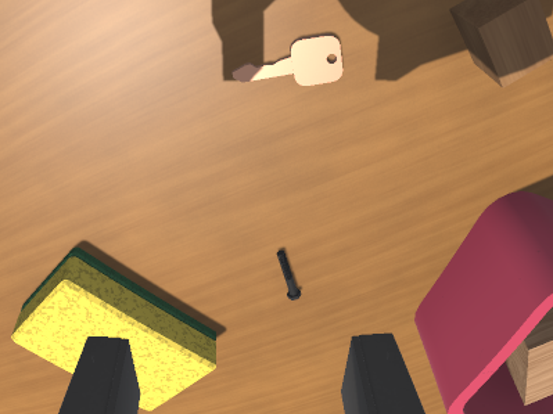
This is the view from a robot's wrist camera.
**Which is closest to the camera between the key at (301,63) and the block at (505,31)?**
block

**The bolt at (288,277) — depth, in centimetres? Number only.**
25.0

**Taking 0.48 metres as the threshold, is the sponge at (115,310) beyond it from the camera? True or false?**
False

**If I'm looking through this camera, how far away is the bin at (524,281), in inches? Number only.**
8.1

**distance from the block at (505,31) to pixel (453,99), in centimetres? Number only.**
4.6

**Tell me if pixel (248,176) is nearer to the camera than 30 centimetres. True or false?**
True

